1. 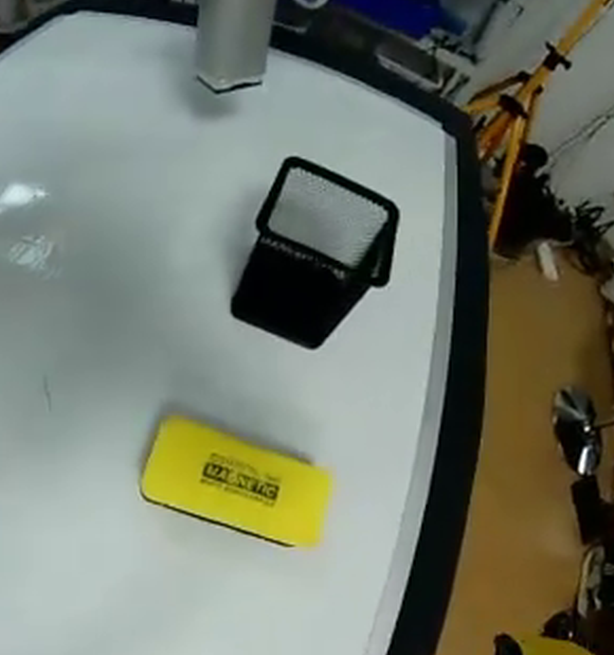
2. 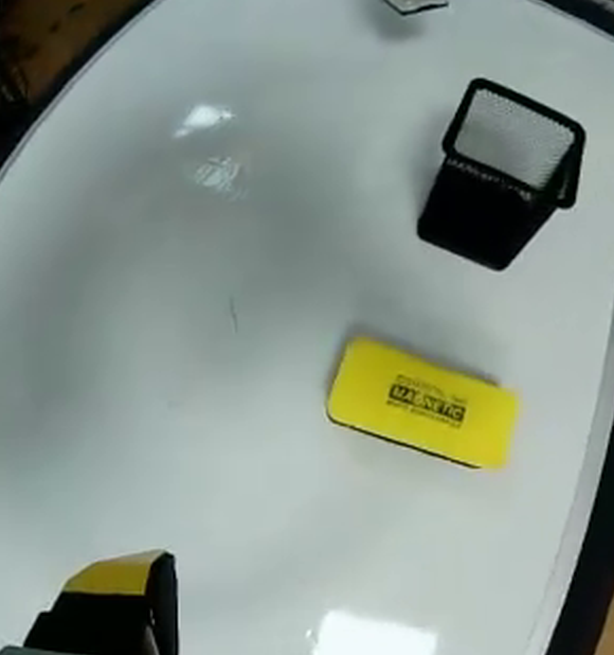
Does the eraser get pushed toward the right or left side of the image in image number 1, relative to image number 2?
Left
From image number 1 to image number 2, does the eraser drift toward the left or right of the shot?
Right
